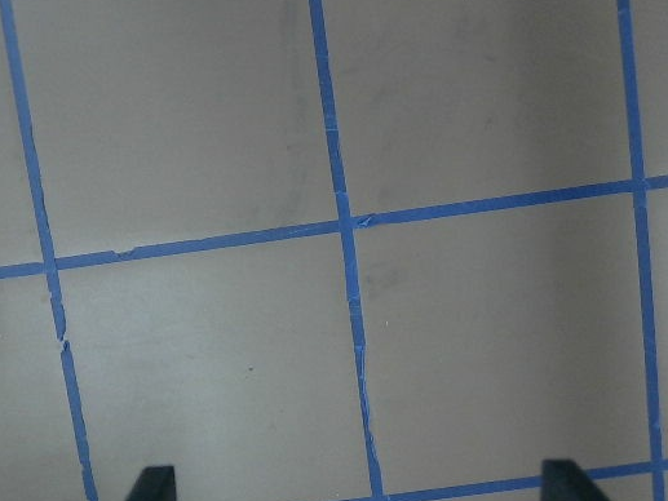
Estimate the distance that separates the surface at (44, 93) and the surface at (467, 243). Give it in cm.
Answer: About 35.8 cm apart.
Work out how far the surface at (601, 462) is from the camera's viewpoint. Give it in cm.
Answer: Estimated at 51.4 cm.
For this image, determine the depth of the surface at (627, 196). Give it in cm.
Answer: The surface at (627, 196) sits about 49.2 cm away.
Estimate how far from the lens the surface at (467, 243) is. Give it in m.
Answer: It's about 0.491 m away.
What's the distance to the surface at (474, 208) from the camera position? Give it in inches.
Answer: The camera is 19.2 in from the surface at (474, 208).
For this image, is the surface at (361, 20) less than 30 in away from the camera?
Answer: yes
